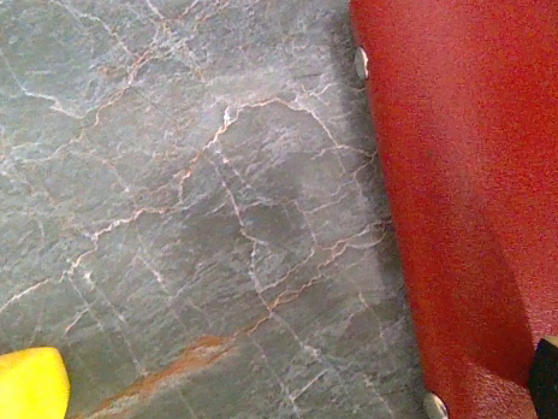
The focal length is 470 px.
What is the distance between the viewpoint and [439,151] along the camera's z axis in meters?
0.088

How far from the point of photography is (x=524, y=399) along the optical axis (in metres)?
0.093

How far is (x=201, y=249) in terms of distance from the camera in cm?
10.1

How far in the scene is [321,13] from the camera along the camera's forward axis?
10.3 cm

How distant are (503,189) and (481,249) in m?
0.012

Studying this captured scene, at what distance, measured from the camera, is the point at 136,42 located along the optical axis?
0.326ft

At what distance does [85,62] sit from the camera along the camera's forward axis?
0.323ft

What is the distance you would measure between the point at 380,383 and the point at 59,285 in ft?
0.234

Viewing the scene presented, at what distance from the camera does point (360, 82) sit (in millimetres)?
104

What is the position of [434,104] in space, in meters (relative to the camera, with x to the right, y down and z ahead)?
(0.029, -0.020, 0.087)

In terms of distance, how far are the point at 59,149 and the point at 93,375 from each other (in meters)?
0.047

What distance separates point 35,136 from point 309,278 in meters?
0.065

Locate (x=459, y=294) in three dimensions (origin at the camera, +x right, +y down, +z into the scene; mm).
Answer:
(35, 16, 91)

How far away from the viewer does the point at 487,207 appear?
0.088m

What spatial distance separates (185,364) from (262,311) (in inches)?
0.76

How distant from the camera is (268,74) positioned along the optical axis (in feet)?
0.336

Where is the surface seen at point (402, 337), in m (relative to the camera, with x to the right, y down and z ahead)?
(0.027, 0.028, 0.106)
